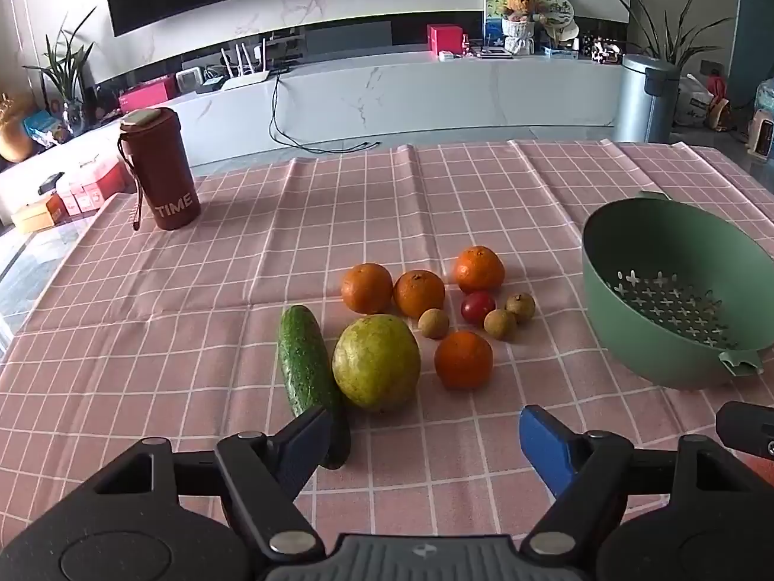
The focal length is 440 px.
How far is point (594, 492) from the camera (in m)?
0.074
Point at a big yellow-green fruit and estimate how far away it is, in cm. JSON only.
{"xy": [376, 362], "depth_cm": 28.2}
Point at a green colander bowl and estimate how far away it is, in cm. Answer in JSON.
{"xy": [689, 293], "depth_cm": 38.5}
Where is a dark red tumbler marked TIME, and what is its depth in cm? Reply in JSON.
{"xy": [161, 171], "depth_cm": 46.6}
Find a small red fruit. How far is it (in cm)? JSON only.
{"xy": [477, 306], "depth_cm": 36.2}
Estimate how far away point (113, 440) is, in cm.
29.1
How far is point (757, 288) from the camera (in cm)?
31.6
